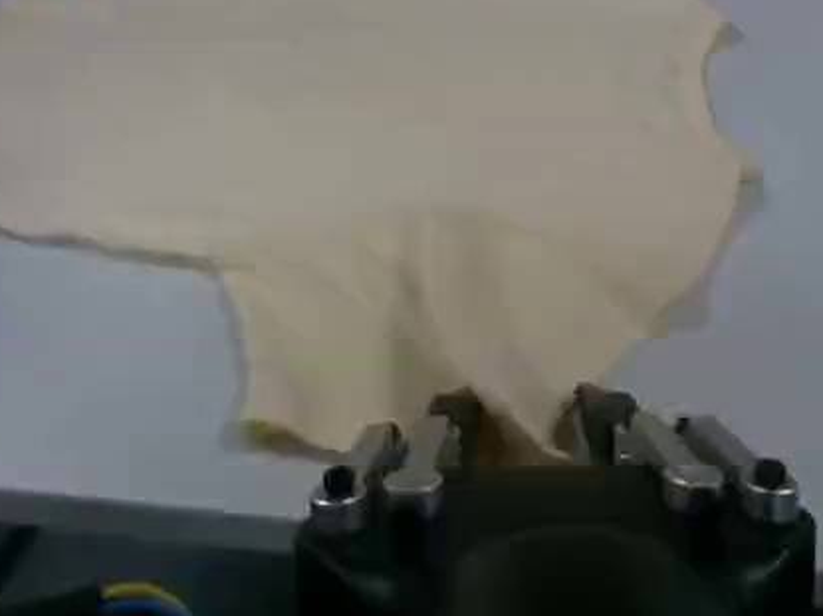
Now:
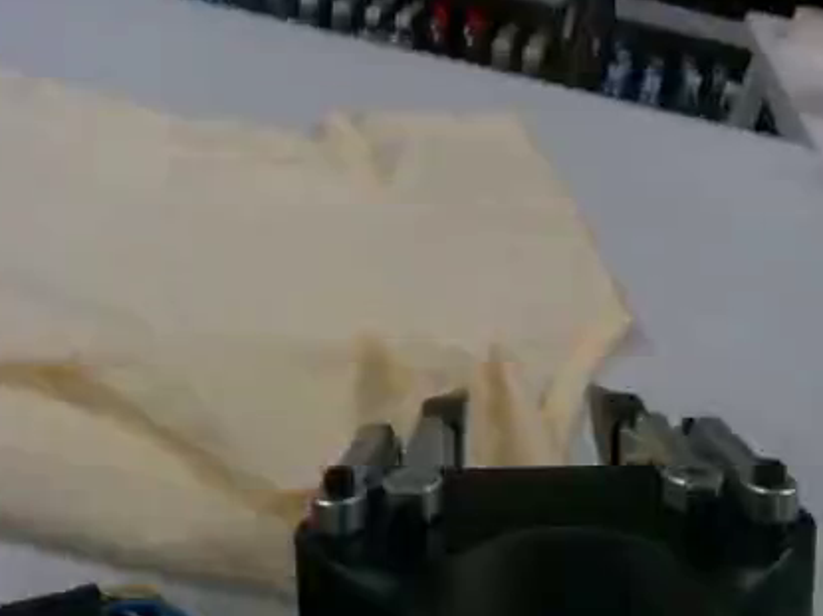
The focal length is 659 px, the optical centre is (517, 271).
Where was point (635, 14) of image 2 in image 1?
out of view
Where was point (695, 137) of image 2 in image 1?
out of view
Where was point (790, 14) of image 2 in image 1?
out of view
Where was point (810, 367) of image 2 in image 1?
out of view
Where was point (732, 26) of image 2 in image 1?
out of view
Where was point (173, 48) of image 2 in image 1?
out of view
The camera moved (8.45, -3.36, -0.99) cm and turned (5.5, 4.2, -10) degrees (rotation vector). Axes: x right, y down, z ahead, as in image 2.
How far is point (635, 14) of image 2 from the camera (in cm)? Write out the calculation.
Same point in image 1: out of view, so can't triangulate
Depth by eye ≈ 130.4 cm
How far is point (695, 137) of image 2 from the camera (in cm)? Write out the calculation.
Same point in image 1: out of view, so can't triangulate
Depth by eye ≈ 63.5 cm
